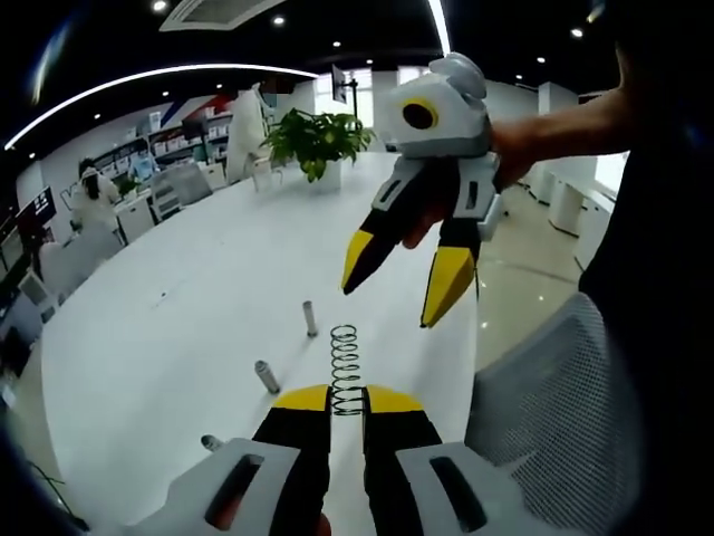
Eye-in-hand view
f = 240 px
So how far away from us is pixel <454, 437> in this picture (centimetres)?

roughly 19.3 cm

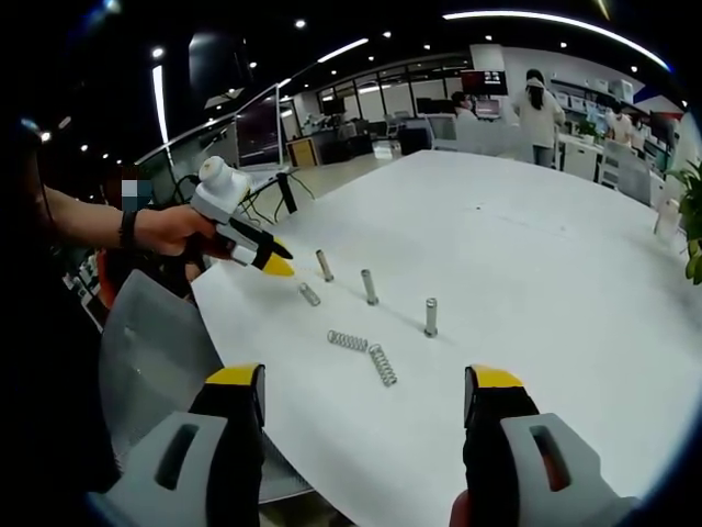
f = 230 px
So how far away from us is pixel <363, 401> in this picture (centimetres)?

roughly 22.0 cm

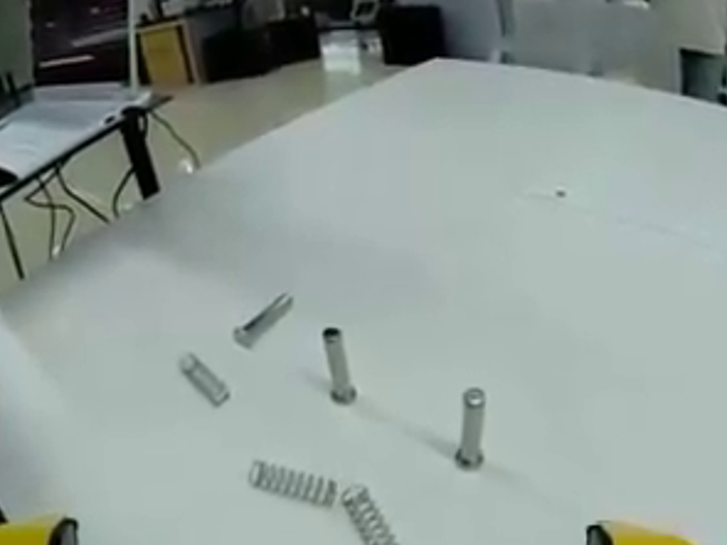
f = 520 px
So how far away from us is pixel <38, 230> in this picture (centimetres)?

roughly 235.3 cm

